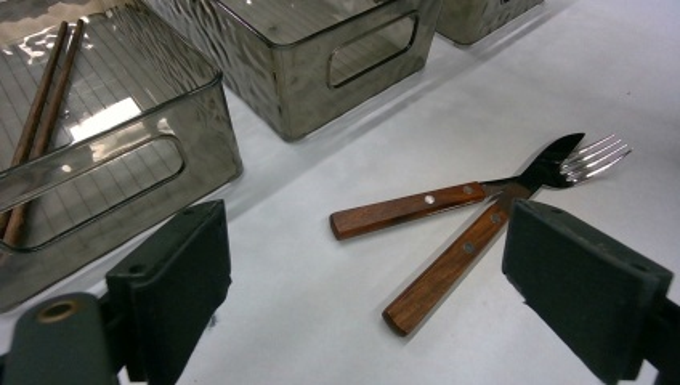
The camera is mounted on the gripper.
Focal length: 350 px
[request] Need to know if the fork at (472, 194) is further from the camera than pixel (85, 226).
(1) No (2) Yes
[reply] 2
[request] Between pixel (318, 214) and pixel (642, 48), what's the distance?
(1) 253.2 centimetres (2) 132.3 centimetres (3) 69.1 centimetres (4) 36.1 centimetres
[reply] 4
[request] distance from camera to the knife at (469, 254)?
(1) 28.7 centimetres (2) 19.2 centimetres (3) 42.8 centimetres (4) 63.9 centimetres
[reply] 2
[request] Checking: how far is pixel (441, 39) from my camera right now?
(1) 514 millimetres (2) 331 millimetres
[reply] 2
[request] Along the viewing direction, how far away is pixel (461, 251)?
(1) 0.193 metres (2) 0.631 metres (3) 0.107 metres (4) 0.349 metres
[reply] 1
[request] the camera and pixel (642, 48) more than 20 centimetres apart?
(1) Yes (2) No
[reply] 1
